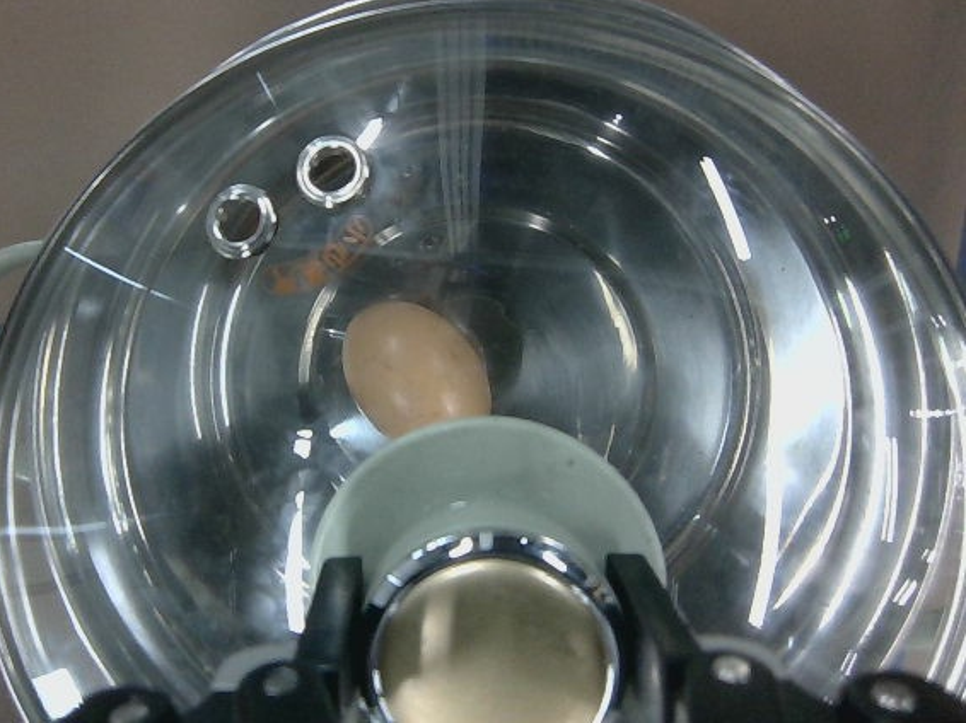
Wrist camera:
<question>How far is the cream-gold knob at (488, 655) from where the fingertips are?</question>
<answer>34 mm in a straight line.</answer>
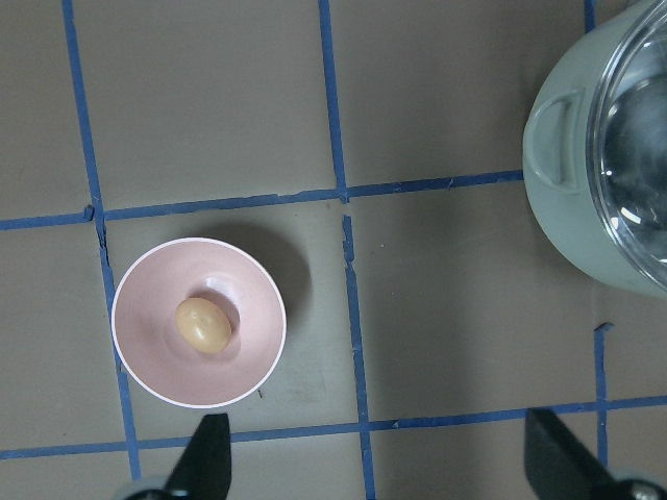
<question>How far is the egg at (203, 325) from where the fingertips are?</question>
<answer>315 mm in a straight line.</answer>
